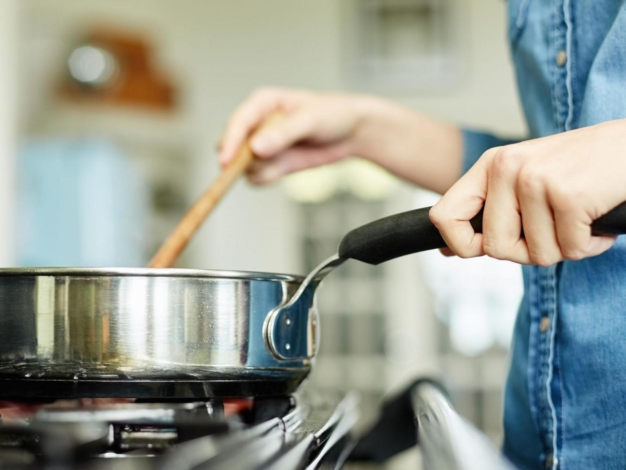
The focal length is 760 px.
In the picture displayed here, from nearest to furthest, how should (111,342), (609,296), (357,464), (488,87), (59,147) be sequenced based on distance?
1. (111,342)
2. (609,296)
3. (357,464)
4. (59,147)
5. (488,87)

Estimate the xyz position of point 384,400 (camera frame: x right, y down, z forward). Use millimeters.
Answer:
(75, 175, 805)

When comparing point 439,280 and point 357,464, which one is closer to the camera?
point 357,464

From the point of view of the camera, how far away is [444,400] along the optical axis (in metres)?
0.50

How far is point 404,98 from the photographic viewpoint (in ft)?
12.4

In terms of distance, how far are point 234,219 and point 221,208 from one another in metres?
0.09

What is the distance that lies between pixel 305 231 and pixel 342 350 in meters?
0.63

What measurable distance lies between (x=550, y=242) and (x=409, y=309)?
343cm

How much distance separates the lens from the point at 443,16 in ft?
12.4

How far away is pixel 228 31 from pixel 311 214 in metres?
1.04

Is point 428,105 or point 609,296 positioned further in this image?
point 428,105

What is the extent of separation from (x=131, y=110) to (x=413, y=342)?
5.75 ft

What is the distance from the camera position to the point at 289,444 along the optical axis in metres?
0.41

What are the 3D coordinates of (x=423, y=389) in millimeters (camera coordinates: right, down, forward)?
(93, 130, 640)

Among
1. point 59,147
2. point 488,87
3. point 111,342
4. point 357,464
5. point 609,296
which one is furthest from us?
point 488,87

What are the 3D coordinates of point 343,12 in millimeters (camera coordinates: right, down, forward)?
(154, -1121, 3824)

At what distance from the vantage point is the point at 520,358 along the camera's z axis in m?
0.65

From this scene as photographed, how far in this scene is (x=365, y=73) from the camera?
380 centimetres

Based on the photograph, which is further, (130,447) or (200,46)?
(200,46)

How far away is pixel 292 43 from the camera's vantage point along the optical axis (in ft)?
12.7

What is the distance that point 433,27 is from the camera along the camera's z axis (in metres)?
3.77

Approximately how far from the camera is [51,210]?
2774mm

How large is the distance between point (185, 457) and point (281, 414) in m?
0.20
